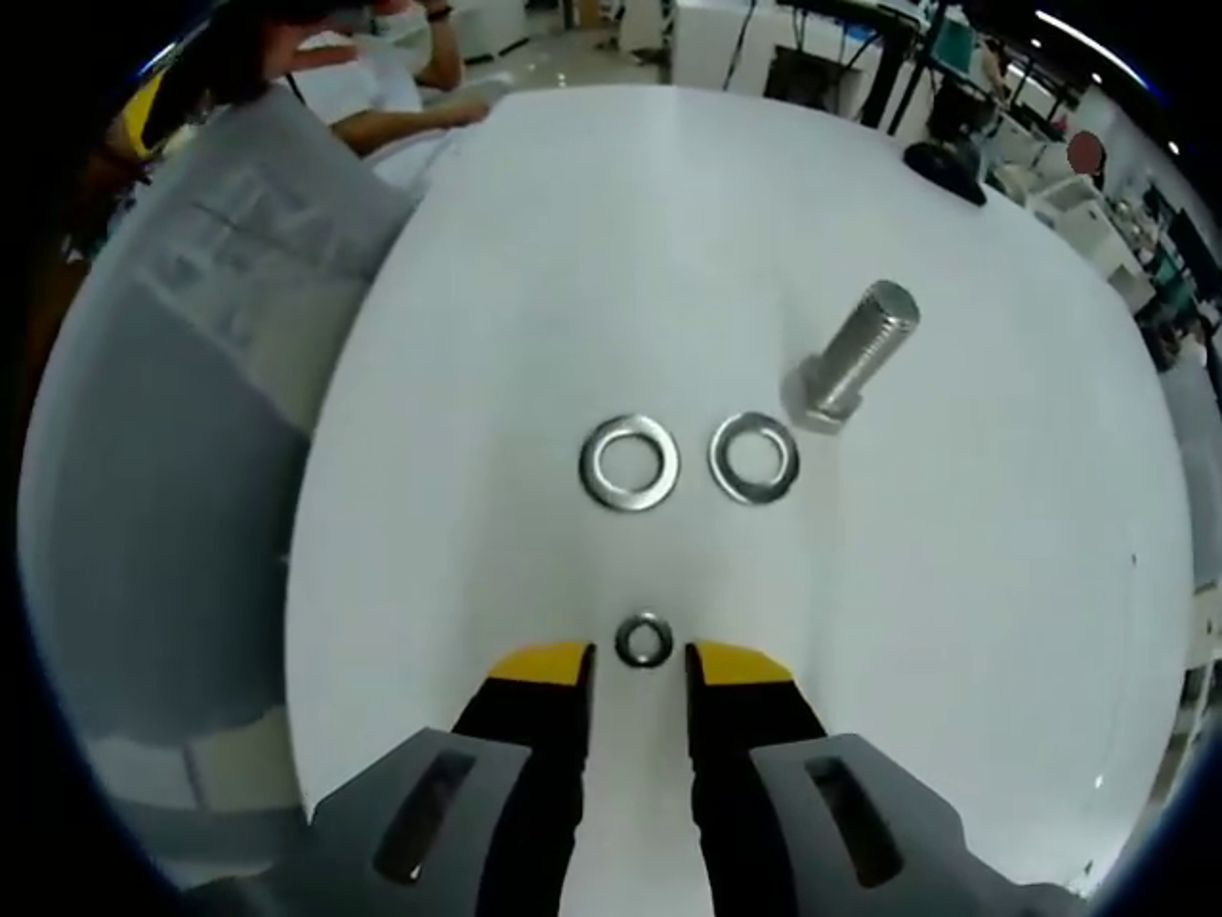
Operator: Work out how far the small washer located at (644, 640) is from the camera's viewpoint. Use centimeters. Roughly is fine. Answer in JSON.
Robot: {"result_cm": 12}
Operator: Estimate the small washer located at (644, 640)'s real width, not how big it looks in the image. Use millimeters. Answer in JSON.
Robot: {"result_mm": 19}
